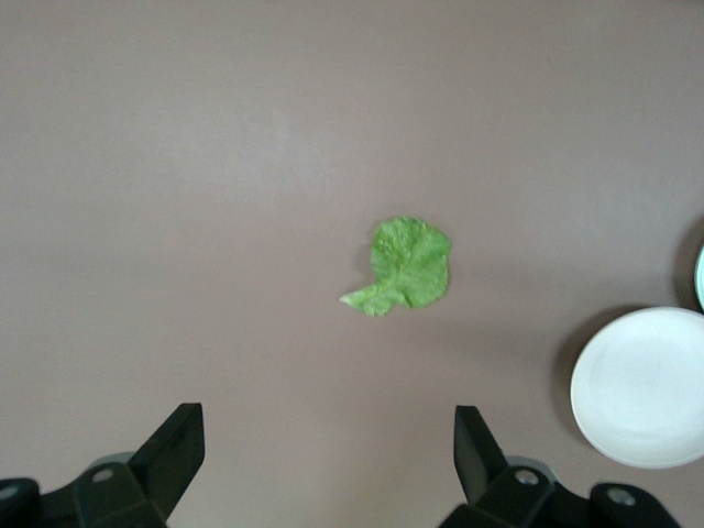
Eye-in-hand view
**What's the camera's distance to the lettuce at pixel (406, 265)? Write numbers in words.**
sixty centimetres

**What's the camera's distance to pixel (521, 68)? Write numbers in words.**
fifty-six centimetres

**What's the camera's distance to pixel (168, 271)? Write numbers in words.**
sixty-three centimetres

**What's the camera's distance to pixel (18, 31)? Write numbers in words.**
sixty centimetres

